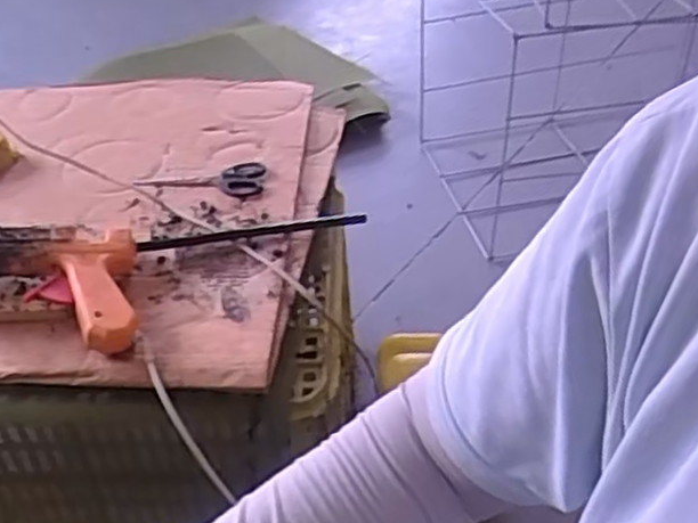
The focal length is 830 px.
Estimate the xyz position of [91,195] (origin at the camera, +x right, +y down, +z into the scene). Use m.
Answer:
(-0.292, -0.075, 0.941)

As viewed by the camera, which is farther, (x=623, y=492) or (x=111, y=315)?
(x=111, y=315)

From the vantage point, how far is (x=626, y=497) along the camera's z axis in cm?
30.3

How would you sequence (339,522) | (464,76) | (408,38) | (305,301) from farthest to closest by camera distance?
(408,38) → (464,76) → (305,301) → (339,522)

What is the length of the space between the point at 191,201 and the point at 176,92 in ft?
0.890

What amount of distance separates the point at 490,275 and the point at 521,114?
0.407 meters

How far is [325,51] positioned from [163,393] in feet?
4.465

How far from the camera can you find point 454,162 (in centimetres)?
158.8

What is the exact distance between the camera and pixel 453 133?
1.627 m

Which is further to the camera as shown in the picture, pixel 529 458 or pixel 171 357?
pixel 171 357

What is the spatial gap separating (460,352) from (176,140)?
70.7cm

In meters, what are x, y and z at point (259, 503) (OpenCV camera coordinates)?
(-0.047, 0.127, 0.434)

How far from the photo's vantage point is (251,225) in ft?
2.919

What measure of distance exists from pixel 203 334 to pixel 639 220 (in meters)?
0.544

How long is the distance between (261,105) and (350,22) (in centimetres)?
111.6

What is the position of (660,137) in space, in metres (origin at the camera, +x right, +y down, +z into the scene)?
(0.105, -0.042, 0.277)

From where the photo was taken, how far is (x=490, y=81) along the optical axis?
1.619 meters

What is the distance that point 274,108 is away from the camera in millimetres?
1088

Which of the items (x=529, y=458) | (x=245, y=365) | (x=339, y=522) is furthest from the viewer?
(x=245, y=365)

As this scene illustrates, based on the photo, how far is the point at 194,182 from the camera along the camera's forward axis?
96.1cm

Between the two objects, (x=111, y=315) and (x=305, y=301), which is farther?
(x=305, y=301)

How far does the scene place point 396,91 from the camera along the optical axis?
1816mm

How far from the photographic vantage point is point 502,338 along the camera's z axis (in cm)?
36.2
